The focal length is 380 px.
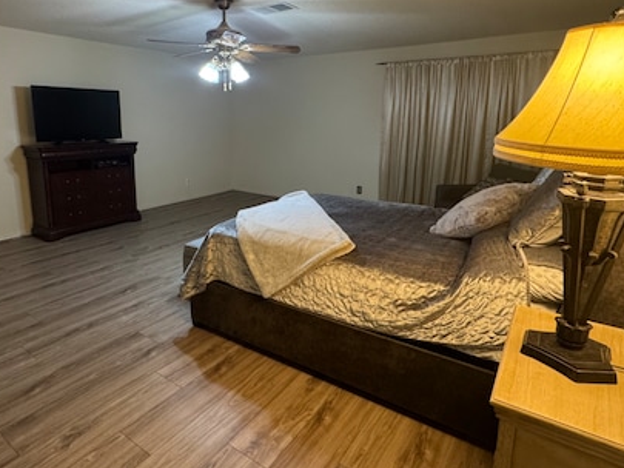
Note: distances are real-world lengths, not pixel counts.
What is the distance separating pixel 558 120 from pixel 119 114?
5.09 metres

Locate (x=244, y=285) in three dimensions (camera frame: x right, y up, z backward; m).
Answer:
(-0.44, -0.30, -2.40)

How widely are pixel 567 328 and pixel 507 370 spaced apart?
0.74 feet

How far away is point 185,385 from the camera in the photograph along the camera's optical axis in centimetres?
214

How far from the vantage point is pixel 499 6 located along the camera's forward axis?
3.21 m

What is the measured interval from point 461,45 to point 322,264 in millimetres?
3857

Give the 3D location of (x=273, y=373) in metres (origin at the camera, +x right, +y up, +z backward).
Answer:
(-0.24, -0.78, -2.31)

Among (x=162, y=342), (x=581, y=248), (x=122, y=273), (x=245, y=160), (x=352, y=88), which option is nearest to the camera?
(x=581, y=248)

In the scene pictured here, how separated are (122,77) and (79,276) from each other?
2.98 meters

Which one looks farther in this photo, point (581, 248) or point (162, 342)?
point (162, 342)

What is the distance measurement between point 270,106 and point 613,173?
5770 mm

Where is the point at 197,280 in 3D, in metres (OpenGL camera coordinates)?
(-0.77, -0.29, -2.52)

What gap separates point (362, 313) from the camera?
2.04 meters

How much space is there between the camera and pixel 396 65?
4913 mm

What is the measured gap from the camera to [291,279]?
221 cm

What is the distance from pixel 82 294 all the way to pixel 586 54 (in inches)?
132

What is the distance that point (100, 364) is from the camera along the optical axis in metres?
2.24

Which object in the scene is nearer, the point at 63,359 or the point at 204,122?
the point at 63,359

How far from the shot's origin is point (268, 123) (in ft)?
20.5

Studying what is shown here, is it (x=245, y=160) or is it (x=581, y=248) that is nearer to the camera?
(x=581, y=248)

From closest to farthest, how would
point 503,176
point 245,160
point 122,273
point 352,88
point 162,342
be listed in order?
point 162,342
point 122,273
point 503,176
point 352,88
point 245,160

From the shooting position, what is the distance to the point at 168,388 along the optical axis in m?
2.10

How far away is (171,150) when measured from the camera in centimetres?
570
